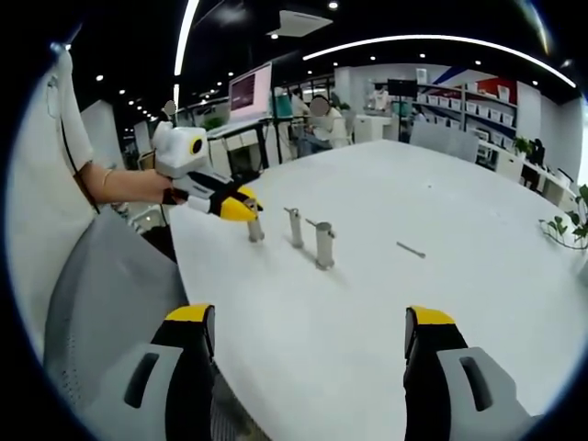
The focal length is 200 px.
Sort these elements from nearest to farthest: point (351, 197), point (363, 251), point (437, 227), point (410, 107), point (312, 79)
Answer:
1. point (363, 251)
2. point (437, 227)
3. point (351, 197)
4. point (410, 107)
5. point (312, 79)

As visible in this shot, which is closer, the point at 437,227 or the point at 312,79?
the point at 437,227

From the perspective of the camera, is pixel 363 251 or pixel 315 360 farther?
pixel 363 251

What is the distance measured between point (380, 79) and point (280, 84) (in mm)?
4578

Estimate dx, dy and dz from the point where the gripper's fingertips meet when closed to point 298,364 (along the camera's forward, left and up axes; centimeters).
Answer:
(2.7, 0.9, -7.3)

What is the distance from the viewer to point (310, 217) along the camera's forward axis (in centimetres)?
37.2

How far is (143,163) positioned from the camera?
374.6cm

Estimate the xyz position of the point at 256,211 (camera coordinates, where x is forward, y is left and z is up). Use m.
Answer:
(0.259, 0.064, 0.017)

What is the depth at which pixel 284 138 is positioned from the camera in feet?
7.270

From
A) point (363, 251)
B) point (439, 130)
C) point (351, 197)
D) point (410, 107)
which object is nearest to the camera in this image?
point (363, 251)

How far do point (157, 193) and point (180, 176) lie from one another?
0.210ft

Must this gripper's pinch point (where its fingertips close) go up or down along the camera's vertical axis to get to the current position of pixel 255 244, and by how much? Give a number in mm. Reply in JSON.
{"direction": "up", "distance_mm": 27}

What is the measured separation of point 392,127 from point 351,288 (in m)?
4.168

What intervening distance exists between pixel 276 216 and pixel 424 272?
28.4 centimetres

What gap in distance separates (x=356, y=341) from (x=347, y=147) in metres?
0.868

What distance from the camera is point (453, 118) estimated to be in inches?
127.95

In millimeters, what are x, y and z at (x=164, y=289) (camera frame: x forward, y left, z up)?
(224, 206, -98)

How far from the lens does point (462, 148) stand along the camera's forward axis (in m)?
0.718

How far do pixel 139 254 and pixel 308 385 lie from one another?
28.0cm

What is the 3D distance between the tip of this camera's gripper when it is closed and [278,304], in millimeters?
102

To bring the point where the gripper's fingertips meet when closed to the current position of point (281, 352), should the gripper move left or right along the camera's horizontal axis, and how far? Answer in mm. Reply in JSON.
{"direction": "left", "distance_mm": 26}

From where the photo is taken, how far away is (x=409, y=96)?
2.780 metres

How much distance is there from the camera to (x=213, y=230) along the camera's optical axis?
36.5cm

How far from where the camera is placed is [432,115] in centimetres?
370.3

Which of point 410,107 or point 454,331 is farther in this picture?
point 410,107

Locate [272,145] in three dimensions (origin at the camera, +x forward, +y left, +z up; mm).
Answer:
(2103, 360, 904)

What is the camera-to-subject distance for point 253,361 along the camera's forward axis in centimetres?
15.5
